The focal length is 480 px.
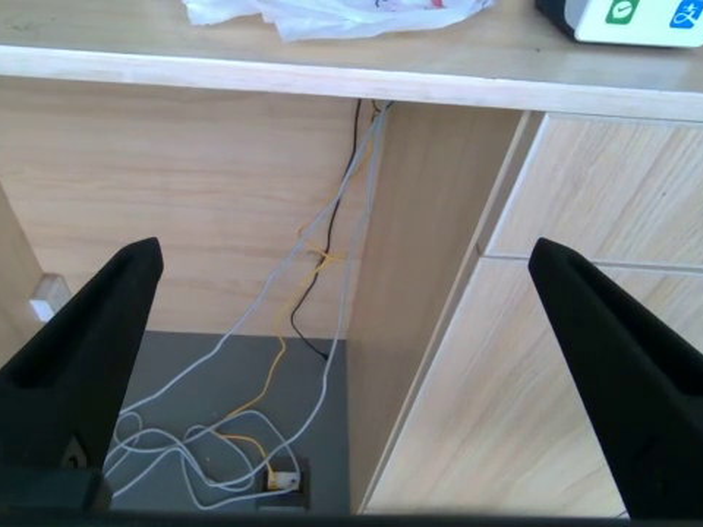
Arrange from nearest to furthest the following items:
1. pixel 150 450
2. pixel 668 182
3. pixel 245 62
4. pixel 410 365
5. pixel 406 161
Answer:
pixel 245 62, pixel 668 182, pixel 410 365, pixel 406 161, pixel 150 450

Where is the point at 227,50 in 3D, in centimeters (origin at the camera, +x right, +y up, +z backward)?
(-7.6, 13.1, -30.0)

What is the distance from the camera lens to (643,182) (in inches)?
14.45

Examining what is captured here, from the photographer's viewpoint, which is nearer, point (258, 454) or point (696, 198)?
point (696, 198)

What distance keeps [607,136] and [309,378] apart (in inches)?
37.28

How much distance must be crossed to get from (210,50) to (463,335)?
0.342m

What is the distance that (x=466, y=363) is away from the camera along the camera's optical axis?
52.5 cm

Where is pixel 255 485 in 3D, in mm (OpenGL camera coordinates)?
(-201, -471, -1011)

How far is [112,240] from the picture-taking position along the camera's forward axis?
1014mm

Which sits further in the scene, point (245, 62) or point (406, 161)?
point (406, 161)

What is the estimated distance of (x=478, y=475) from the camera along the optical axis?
0.726 metres

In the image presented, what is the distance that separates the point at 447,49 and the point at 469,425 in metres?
0.457

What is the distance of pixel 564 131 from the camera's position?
0.334 meters

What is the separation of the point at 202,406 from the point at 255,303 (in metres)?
0.265

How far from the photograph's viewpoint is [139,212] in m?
0.963

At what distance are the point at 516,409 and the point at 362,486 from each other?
392 millimetres

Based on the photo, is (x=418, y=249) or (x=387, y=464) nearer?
(x=418, y=249)

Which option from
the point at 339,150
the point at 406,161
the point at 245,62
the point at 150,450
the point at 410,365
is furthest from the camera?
the point at 150,450

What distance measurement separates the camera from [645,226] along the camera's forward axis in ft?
1.299

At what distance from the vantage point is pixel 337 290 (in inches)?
44.08

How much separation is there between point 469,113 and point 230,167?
0.558 meters

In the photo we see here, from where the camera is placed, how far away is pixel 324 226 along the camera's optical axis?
3.261 feet

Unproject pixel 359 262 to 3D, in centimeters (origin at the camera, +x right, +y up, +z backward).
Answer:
(1.8, -0.2, -104.8)
